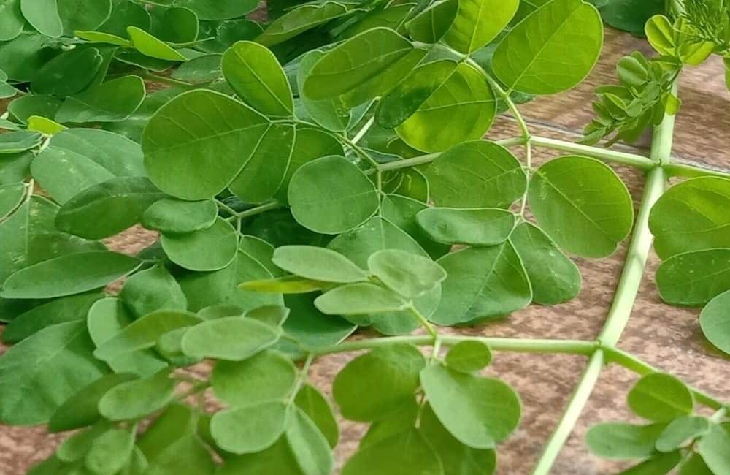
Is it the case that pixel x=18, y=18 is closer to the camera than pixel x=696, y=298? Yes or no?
No
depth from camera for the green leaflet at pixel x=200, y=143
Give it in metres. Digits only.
0.214
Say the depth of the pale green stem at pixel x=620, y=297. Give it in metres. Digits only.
0.227
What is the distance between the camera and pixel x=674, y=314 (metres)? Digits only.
0.237
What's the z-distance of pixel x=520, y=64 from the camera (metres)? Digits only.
0.226
